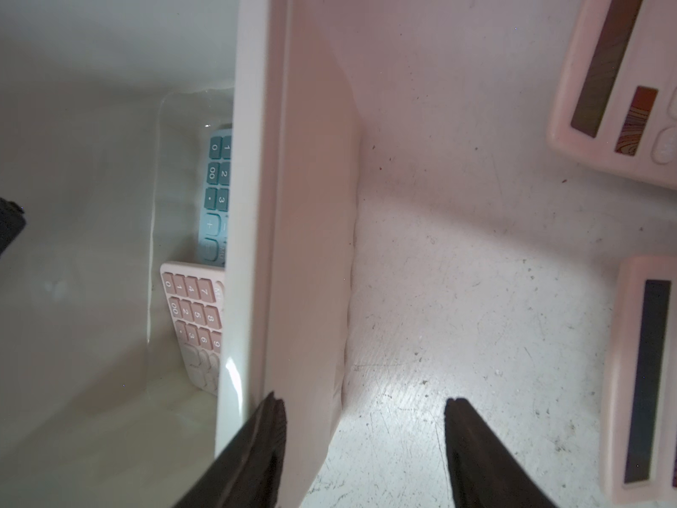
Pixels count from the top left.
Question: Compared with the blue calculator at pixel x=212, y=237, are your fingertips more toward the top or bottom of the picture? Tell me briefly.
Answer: The fingertips are nearer the bottom of the picture than the blue calculator at pixel x=212, y=237.

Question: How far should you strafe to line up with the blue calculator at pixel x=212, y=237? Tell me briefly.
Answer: Should be 144 mm to the left.

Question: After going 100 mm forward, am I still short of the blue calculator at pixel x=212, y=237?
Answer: yes

